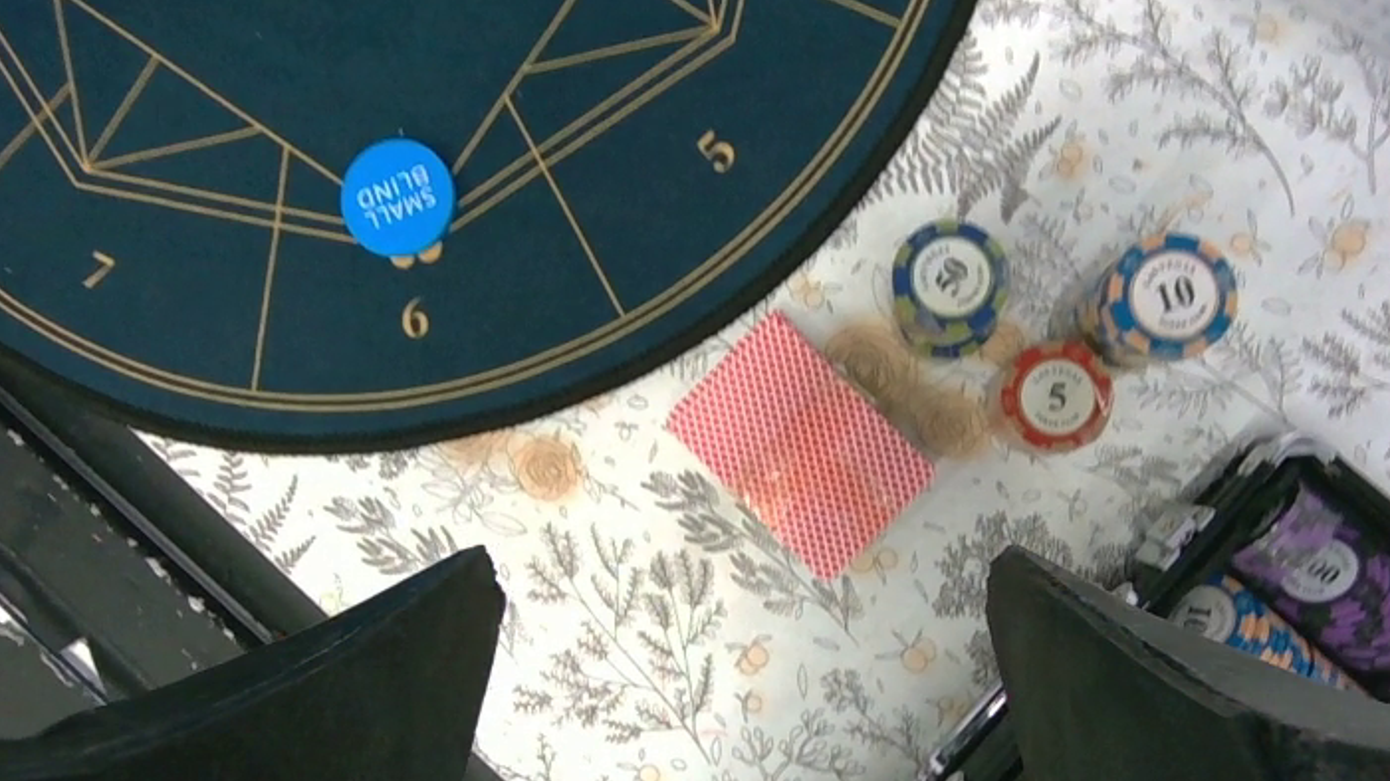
Input: How long is the red-backed card deck please?
Output: 9.2 cm.
Input: What's the minimum gripper opening that fits around the blue disc seen at (395, 189)?
Output: 5.1 cm.
Input: To pick up the red-backed card deck, how wide is it across?
Output: 6.2 cm.
Input: How far into the scene is the red-backed card deck, counting from the camera?
Output: 34.1 cm.
